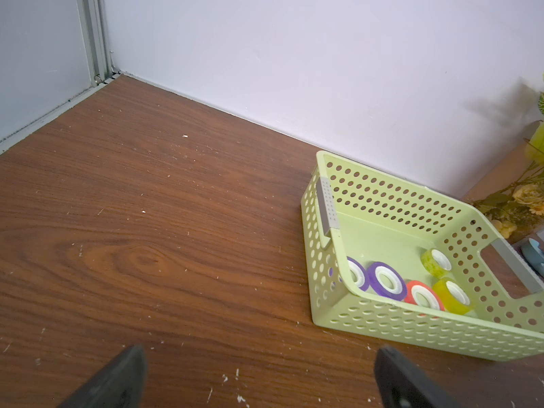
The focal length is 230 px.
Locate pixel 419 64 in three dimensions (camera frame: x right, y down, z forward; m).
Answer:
(0.290, -0.258, 0.486)

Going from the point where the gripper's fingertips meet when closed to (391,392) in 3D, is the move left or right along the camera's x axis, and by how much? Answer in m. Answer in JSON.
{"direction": "right", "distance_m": 0.046}

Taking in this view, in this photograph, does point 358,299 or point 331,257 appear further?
point 331,257

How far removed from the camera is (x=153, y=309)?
0.637ft

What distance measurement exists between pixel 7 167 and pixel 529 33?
82.0cm

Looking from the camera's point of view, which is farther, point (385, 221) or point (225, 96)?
point (225, 96)

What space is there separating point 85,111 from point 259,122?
333 mm

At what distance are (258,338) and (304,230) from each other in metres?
0.153

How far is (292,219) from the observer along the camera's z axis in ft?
1.114

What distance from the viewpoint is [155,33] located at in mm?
458

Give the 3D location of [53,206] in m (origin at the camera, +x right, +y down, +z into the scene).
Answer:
(-0.229, 0.002, 0.228)

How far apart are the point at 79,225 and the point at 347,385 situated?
0.301 m

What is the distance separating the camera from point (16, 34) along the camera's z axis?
0.983 feet

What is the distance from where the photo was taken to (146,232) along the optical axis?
0.244 metres

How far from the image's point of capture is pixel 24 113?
1.047 feet

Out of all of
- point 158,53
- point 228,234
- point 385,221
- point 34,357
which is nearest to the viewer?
point 34,357

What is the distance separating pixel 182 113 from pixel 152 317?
0.367 metres

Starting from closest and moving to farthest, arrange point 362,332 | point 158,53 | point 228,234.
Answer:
point 362,332 → point 228,234 → point 158,53

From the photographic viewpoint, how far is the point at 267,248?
28.7 centimetres

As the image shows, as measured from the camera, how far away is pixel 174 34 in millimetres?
457

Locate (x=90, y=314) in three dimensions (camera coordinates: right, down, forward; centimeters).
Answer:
(-14.9, 8.5, 17.5)

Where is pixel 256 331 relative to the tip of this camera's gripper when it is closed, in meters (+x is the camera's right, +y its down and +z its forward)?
(-0.010, 0.059, 0.121)

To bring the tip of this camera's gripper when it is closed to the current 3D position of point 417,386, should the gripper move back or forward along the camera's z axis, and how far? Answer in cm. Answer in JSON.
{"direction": "back", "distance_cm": 2.4}

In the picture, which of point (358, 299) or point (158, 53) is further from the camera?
point (158, 53)

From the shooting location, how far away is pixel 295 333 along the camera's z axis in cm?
22.5

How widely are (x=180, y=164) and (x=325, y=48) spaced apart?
35.7cm

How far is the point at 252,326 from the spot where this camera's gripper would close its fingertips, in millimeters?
135
